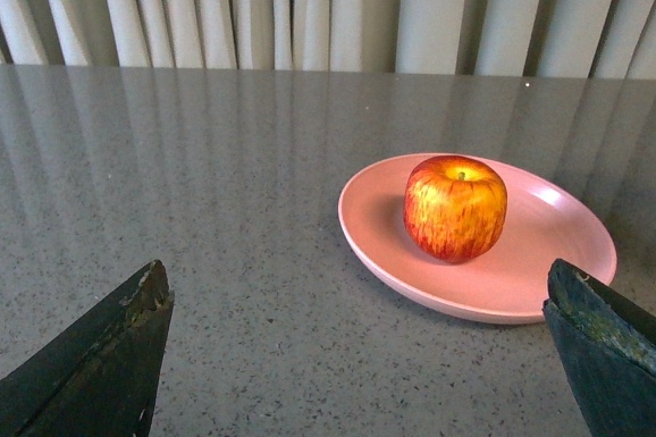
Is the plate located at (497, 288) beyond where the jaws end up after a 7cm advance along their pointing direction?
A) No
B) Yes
B) Yes
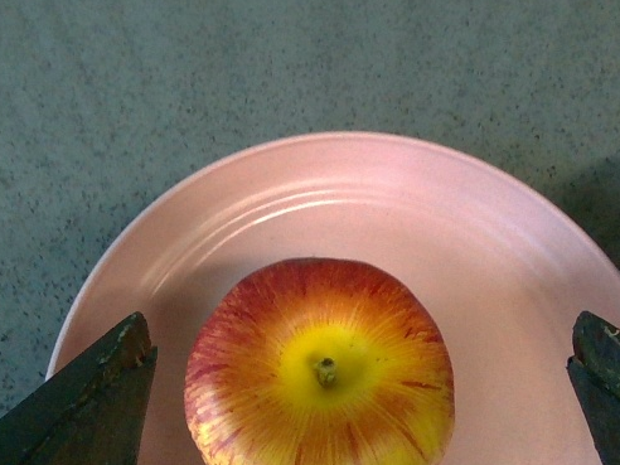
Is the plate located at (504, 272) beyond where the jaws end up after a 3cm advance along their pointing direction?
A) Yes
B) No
A) Yes
